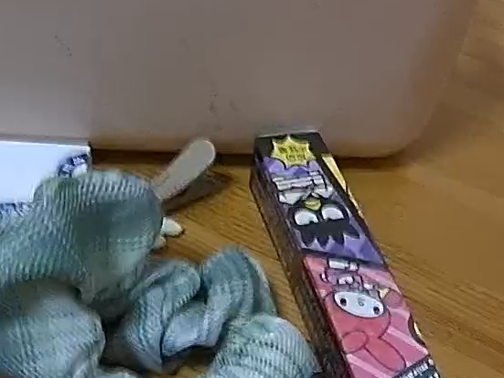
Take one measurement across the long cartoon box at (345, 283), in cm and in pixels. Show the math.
Physical size ≈ 2.8 cm
Edges: (298, 306), (386, 264)
Size in the image = √((386 - 298)² + (306 - 264)²) = 98 px
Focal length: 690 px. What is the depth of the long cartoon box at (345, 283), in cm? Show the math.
Distance from the camera = focal length · physical size / size in the image = 690 · 2.8 / 98 = 19.7 cm
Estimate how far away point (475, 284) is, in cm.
21.3
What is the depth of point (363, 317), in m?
0.172
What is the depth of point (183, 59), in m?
0.203
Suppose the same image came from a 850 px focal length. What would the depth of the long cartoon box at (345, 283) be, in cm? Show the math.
Distance from the camera = focal length · physical size / size in the image = 850 · 2.8 / 98 = 24.3 cm
